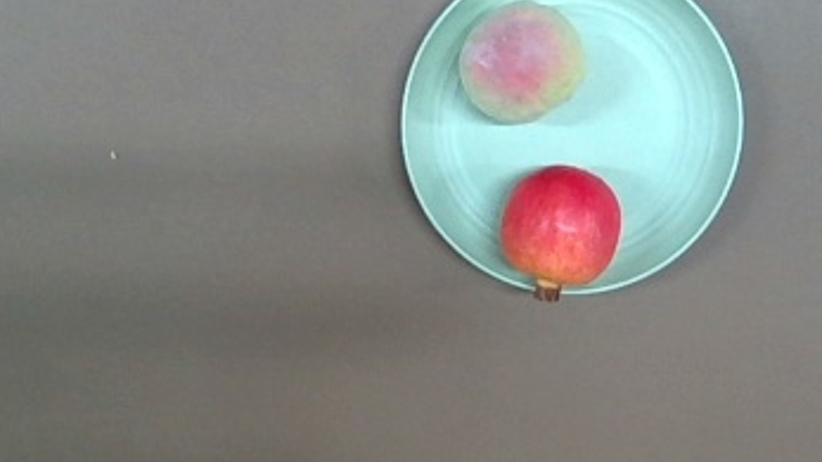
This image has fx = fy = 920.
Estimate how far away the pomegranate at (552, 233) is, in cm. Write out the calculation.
Real span ≈ 7.8 cm
Edges: (511, 265), (609, 190)
Span in the image = √((609 − 511)² + (265 − 190)²) = 123 px
Depth = focal length × real span ÷ span in the image = 920 × 7.8 ÷ 123 = 58.3 cm
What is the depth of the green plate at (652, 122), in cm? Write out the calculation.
Real span ≈ 22.4 cm
Edges: (403, 103), (739, 141)
Span in the image = √((739 − 403)² + (141 − 103)²) = 338 px
Depth = focal length × real span ÷ span in the image = 920 × 22.4 ÷ 338 = 61.0 cm
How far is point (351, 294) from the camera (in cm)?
64.8
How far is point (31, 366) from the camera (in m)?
0.661
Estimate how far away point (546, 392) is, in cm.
66.0
